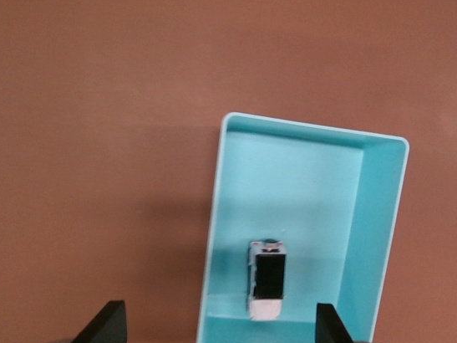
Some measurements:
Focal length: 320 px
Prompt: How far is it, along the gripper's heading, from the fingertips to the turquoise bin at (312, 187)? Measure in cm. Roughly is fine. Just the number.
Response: 35

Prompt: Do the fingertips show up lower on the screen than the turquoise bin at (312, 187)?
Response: yes

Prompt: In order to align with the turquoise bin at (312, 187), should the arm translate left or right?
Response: right

